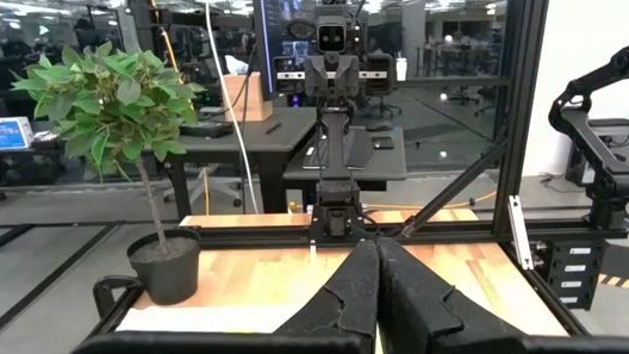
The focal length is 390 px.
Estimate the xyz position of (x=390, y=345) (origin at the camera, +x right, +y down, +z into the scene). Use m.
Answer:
(0.017, 0.037, 0.083)

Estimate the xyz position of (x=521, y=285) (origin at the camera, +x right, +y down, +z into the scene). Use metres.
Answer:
(0.375, 0.197, 0.666)

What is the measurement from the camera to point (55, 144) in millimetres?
1901

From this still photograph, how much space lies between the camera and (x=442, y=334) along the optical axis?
0.06 metres

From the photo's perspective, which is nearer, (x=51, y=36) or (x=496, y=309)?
(x=496, y=309)

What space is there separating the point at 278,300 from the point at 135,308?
0.24 metres

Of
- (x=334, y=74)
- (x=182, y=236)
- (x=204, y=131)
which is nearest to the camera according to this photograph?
(x=334, y=74)

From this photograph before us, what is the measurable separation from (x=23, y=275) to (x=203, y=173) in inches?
43.55

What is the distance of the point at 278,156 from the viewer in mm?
1098

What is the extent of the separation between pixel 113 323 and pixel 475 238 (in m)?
0.70

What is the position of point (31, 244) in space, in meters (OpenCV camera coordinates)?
(-1.754, 0.425, 2.489)

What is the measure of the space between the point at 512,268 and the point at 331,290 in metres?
0.76

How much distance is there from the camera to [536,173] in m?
3.21

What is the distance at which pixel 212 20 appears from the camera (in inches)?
46.49

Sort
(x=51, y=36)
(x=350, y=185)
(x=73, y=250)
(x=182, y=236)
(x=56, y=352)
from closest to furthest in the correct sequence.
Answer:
(x=182, y=236) < (x=350, y=185) < (x=56, y=352) < (x=73, y=250) < (x=51, y=36)

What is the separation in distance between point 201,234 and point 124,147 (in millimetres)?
374

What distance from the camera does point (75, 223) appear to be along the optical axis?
2.76 metres

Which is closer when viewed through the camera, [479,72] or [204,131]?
[204,131]

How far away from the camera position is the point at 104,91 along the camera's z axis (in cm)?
50.0

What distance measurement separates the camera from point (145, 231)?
2.60 m

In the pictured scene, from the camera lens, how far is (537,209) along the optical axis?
2.63 metres

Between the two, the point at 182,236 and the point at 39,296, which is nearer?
the point at 182,236

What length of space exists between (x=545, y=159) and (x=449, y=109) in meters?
0.92
